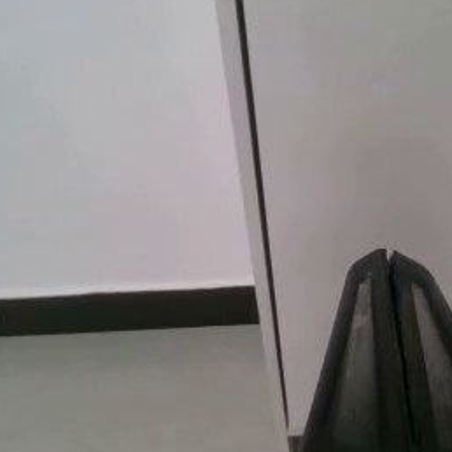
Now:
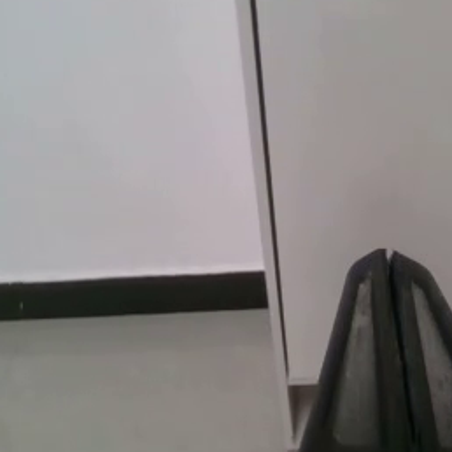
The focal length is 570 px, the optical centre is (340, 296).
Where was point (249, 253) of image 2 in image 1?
[240, 266]
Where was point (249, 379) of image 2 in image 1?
[243, 409]
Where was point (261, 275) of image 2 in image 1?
[252, 289]
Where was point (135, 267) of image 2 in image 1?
[115, 281]
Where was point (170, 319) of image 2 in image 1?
[156, 337]
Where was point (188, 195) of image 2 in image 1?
[172, 203]
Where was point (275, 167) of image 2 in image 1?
[267, 204]
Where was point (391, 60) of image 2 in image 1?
[420, 71]
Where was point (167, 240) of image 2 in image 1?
[150, 253]
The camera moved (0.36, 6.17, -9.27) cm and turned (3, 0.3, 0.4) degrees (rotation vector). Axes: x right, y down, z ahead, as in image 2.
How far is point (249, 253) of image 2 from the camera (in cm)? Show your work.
In image 1: (240, 266)
Lens distortion: small
Corrected for the turn = (240, 266) rotated by (-3, -0.3, -0.4) degrees = (237, 297)
Shift in y = 297 − 253 = 44 px
Pixels from centre = 297 − 296 = 1 px
Depth = (focal length × move down − pixels from centre × move ahead) / shift = (570 × 6.17 − 1 × (-9.27)) / 44 = (3516.9 − (-9.27)) / 44 = 3526.17 / 44 = 80.1 cm
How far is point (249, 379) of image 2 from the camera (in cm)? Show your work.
In image 1: (243, 409)
Lens distortion: small
Corrected for the turn = (243, 409) rotated by (-3, -0.3, -0.4) degrees = (240, 441)
Shift in y = 441 − 379 = 62 px
Pixels from centre = 441 − 296 = 145 px
Depth = (focal length × move down − pixels from centre × move ahead) / shift = (570 × 6.17 − 145 × (-9.27)) / 62 = (3516.9 − (-1344.15)) / 62 = 4861.05 / 62 = 78.4 cm
